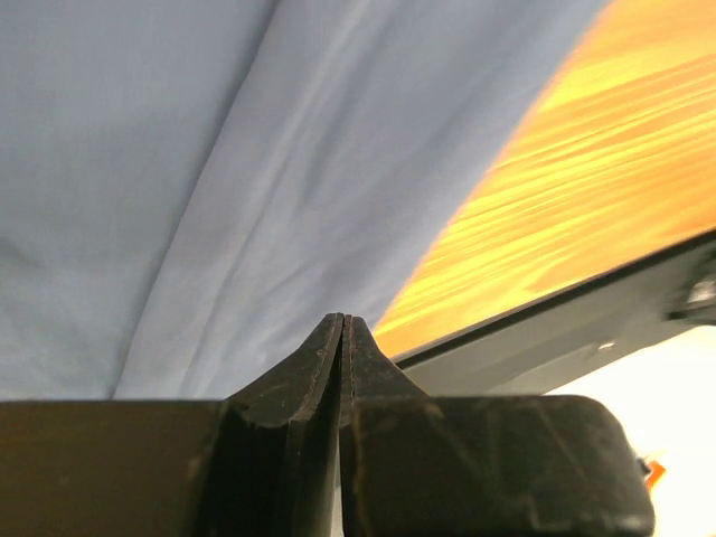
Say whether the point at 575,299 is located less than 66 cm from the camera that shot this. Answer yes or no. Yes.
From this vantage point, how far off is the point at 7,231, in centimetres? Roughly 14.9 cm.
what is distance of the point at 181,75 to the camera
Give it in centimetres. Around 13.7 cm.
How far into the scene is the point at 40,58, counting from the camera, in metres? The camera is 0.124 m from the point at 40,58.
